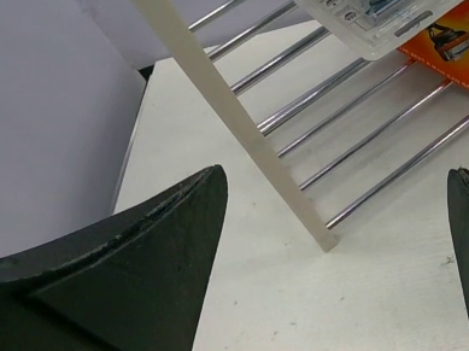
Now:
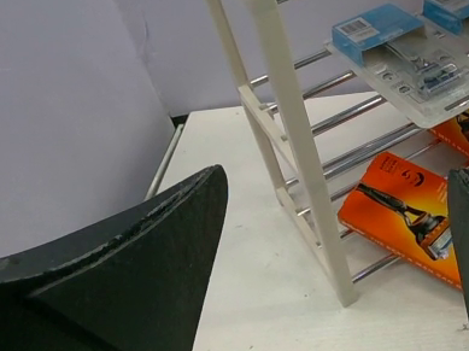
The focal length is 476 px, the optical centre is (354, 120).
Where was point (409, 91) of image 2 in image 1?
[355, 17]
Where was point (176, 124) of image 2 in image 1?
[146, 77]
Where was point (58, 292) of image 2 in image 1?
on the gripper
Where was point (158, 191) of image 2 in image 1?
[133, 150]
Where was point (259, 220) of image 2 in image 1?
[234, 169]
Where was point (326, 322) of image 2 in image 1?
[307, 270]
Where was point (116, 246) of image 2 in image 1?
on the gripper
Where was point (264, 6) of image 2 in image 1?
out of view
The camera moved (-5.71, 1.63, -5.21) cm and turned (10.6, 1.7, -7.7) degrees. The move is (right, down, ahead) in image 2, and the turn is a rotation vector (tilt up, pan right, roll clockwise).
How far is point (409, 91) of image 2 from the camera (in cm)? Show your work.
Same point in image 1: (355, 17)
Lens distortion: small
With the camera's turn undone = (355, 17) rotated by (-10.6, -1.7, 7.7) degrees = (349, 106)
Disparity in x = 349 - 409 = -60 px
Pixels from centre = 349 - 354 = -5 px
Depth = (focal length × move right - pixels from centre × move ahead) / disparity = (476 × (-5.71) - (-5) × (-5.21)) / (-60) = (-2717.96 - 26.05) / (-60) = -2744.01 / (-60) = 45.7 cm
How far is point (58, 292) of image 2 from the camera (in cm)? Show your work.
Same point in image 1: it moves with the camera, so can't triangulate
Depth by eye ≈ 6.3 cm
